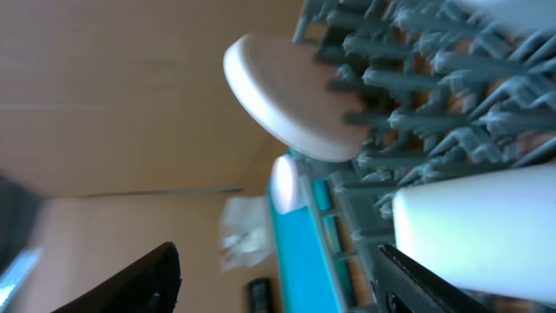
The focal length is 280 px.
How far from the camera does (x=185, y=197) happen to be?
122.5 centimetres

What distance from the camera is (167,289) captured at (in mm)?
85

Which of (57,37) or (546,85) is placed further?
(57,37)

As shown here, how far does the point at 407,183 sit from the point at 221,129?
54.8cm

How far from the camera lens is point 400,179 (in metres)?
0.313

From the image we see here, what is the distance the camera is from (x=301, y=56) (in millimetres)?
314

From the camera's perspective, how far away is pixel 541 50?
18.6 cm

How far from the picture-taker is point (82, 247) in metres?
1.036

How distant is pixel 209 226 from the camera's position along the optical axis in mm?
1217

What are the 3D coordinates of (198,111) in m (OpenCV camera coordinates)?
(-0.183, -0.103, 0.669)

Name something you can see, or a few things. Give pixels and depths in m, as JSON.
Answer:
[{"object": "cup", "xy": [478, 235], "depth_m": 0.149}]

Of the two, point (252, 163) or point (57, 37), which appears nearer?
point (57, 37)

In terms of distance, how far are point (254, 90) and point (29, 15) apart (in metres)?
0.392

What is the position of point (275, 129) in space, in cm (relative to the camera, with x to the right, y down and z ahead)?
(0.0, -2.4, 25.5)

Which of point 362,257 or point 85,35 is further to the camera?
point 85,35

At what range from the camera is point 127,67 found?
0.513m

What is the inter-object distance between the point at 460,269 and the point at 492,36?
0.176 metres

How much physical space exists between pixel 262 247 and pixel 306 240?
0.332 metres
